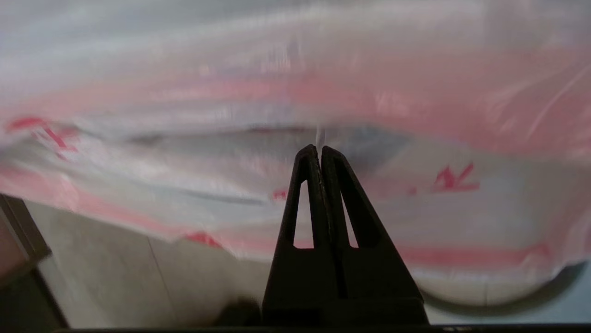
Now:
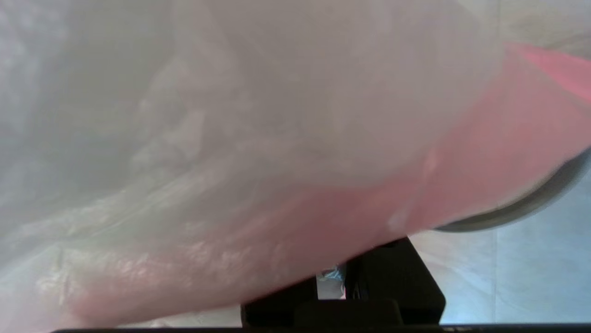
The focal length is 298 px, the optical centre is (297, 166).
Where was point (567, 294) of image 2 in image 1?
out of view
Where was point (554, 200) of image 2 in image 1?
[538, 306]
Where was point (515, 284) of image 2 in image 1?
out of view
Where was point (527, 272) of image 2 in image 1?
out of view
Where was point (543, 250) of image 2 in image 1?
out of view
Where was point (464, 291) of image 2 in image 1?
out of view
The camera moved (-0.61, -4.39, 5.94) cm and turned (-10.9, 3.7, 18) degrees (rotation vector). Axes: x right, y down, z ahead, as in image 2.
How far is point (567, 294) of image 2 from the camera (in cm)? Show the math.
Same point in image 1: out of view, so can't triangulate
Depth by eye: about 55.2 cm
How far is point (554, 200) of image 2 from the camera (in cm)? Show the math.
Same point in image 1: (538, 306)
Lens distortion: small
Corrected for the turn = (538, 306) rotated by (10.9, -3.7, -18) degrees = (518, 169)
Shift in x = 518 - 554 = -36 px
Pixels from centre = 518 - 297 = 221 px
Depth = (focal length * move right - pixels from centre * move ahead) / shift = (298 * (-0.61) - 221 * 5.94) / (-36) = (-181.78 - 1312.74) / (-36) = -1494.52 / (-36) = 41.5 cm
